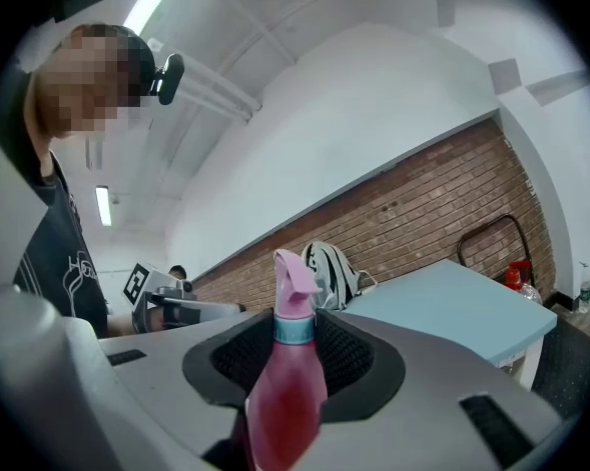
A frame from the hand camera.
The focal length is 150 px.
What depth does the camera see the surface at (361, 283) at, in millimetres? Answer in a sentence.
The surface at (361, 283) appears at a camera distance of 991 millimetres.
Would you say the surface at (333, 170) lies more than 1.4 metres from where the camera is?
no
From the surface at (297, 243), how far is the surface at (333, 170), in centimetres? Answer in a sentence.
Going straight from the surface at (297, 243) to the surface at (333, 170) covers 65.4 centimetres.
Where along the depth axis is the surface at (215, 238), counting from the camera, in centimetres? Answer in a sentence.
Looking through the camera, the surface at (215, 238) is about 178.8 centimetres away.
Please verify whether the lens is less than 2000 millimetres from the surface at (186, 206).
no
